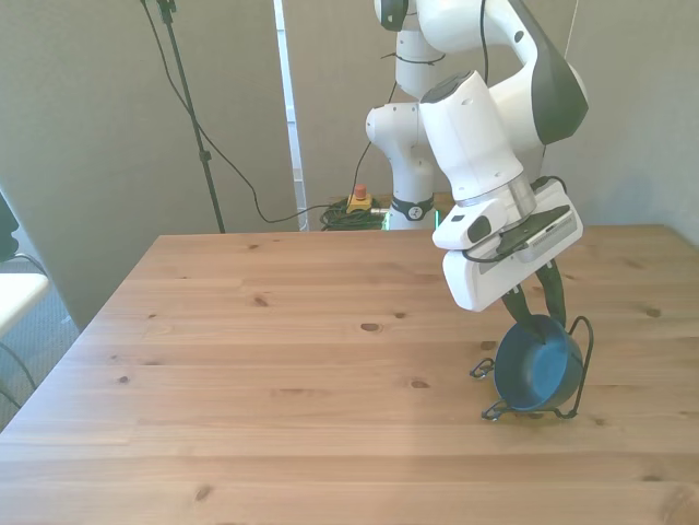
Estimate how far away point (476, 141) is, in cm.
46.7
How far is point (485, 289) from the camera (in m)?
0.509
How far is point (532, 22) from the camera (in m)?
0.546
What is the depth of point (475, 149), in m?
0.470
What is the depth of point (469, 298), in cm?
50.1
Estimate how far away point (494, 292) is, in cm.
51.4
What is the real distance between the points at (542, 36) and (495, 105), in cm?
14.3
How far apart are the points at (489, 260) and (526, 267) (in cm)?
5.4
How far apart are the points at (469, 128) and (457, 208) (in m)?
0.102
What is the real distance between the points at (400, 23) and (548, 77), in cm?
40.6
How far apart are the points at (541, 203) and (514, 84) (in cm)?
14.7
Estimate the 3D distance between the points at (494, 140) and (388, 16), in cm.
46.0
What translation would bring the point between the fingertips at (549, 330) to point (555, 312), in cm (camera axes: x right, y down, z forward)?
1.0, -2.4, 0.5
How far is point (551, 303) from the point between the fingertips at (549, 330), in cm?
3.6
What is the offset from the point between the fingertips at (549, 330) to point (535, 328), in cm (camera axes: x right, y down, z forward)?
-2.9, -0.6, -2.2
